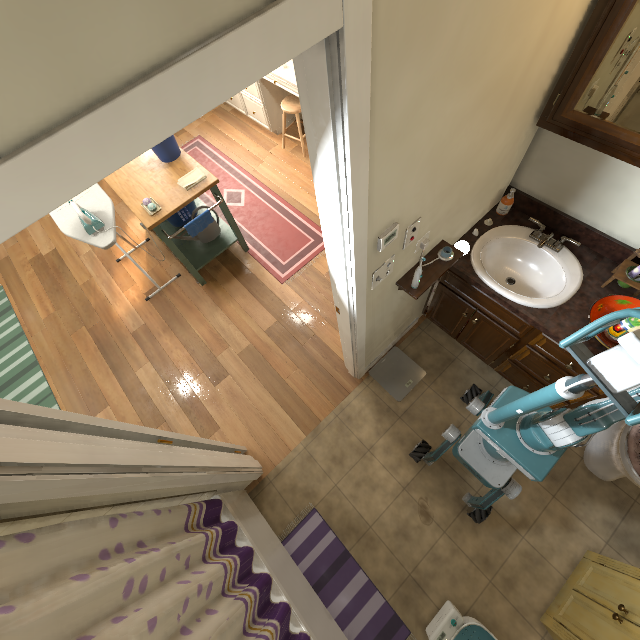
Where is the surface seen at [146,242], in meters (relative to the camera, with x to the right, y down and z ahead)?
(-1.742, -0.778, 3.155)

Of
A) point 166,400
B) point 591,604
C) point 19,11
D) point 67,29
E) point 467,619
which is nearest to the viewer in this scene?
point 19,11

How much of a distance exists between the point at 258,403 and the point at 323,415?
49.1cm

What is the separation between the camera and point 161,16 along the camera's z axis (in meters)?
0.334

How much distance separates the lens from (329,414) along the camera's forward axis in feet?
7.281

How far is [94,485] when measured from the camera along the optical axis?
0.799 meters

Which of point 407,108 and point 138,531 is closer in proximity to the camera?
point 407,108

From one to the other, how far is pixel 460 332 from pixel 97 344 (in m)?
2.959

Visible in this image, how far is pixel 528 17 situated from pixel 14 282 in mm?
4303

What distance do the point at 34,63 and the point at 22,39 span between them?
0.056ft

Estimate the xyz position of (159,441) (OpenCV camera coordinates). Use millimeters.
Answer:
(-610, 461, 1193)

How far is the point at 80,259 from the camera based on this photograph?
124.68 inches

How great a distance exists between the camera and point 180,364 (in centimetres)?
253.0

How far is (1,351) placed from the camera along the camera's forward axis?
2.793 meters

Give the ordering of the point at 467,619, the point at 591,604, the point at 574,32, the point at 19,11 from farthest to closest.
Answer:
the point at 467,619 > the point at 591,604 > the point at 574,32 > the point at 19,11

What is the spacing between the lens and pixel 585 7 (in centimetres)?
99.6

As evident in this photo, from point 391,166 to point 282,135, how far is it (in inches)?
131.72

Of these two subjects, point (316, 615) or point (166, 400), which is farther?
point (166, 400)

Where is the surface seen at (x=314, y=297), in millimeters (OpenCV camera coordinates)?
(-46, -189, 2643)

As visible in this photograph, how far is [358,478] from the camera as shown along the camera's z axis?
2.026 metres

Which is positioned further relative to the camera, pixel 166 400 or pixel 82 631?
pixel 166 400

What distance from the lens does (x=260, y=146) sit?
3.582m

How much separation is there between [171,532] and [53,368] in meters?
2.302
